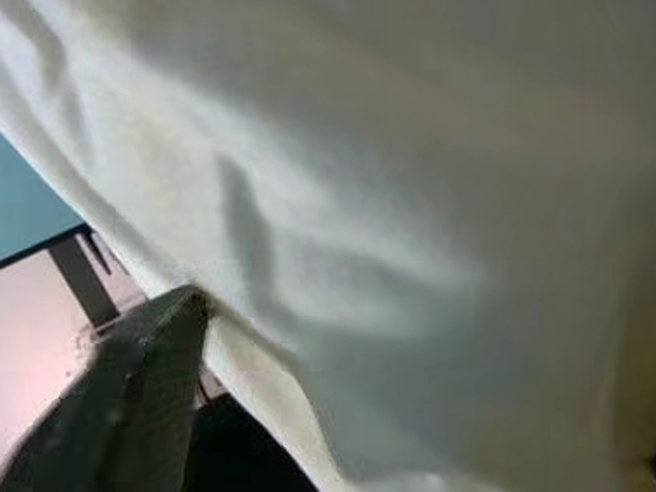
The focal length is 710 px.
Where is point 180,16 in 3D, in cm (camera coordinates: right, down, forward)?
(-1.5, -2.4, 7.5)

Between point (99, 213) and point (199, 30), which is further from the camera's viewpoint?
point (99, 213)

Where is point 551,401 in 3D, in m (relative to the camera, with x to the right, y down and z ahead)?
(0.025, 0.018, 0.078)

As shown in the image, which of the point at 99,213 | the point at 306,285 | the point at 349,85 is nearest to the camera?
the point at 349,85

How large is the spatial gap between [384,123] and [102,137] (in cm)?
4.9

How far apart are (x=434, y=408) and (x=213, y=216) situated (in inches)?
1.49

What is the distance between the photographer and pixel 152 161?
0.096 meters

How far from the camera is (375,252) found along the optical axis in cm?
7.8

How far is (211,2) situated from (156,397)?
0.046 m

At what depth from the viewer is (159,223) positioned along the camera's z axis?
3.98 inches

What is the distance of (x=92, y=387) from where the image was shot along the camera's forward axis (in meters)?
0.081

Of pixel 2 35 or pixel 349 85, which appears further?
pixel 2 35

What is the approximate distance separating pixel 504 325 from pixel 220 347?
5.2 cm

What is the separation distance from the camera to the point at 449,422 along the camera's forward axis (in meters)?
0.088

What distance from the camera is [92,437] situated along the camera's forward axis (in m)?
0.076

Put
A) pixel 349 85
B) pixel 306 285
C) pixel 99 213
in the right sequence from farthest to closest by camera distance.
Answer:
1. pixel 99 213
2. pixel 306 285
3. pixel 349 85

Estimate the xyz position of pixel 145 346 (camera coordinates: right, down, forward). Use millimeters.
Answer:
(-21, 12, 85)

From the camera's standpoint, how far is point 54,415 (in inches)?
3.12

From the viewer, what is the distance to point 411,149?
6.9cm

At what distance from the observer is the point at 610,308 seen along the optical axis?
72mm

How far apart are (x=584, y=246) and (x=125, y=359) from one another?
5.3cm
